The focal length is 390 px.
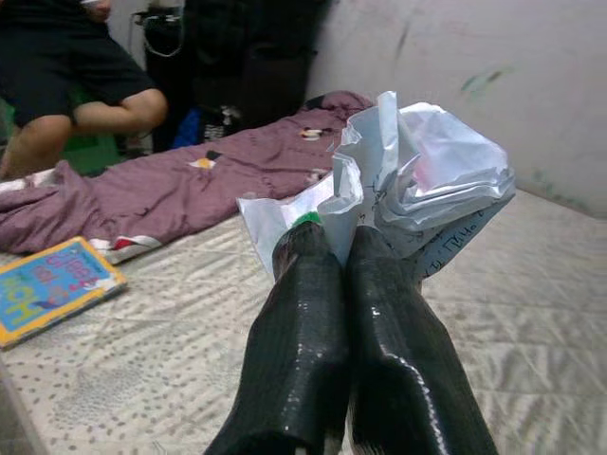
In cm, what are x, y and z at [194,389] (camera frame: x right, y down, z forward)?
(-14.3, 21.7, 50.8)

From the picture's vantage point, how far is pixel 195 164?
1.05m

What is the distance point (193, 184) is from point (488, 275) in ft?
2.30

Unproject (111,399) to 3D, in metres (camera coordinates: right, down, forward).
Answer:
(-0.241, 0.220, 0.484)

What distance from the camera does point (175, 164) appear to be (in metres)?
1.04

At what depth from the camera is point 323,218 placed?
8.5cm

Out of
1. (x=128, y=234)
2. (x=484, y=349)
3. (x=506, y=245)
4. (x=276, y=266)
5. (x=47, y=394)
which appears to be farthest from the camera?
(x=506, y=245)

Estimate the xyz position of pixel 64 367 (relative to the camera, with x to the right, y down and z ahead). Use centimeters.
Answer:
(-32.2, 19.1, 51.8)

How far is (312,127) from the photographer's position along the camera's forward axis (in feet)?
4.44

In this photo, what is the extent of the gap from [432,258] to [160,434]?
46.0 centimetres

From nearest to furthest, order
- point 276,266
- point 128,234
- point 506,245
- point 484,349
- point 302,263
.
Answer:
point 302,263 → point 276,266 → point 484,349 → point 128,234 → point 506,245

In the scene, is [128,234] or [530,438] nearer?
[530,438]

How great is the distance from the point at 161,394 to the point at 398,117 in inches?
19.78

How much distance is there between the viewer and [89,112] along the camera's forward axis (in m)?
1.20

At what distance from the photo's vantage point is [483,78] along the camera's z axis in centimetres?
121.5

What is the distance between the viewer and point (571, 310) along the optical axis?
73.4 centimetres

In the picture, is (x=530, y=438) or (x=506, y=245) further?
(x=506, y=245)

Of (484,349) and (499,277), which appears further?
(499,277)

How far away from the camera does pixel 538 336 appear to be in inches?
26.08

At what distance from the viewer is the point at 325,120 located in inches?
55.47

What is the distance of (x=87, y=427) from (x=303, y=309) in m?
0.52

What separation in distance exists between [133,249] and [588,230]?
3.668 feet

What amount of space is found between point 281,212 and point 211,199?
78.3cm
